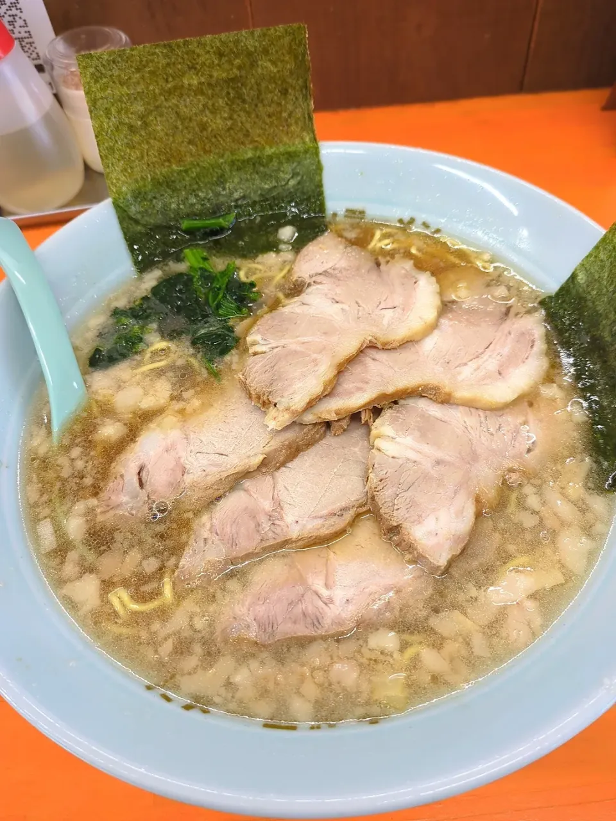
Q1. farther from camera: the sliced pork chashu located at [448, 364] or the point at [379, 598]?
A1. sliced pork chashu located at [448, 364]

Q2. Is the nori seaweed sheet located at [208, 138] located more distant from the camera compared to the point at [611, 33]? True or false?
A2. False

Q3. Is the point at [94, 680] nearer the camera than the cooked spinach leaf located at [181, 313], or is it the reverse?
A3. point at [94, 680]

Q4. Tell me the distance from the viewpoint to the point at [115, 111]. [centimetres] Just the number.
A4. 28.8

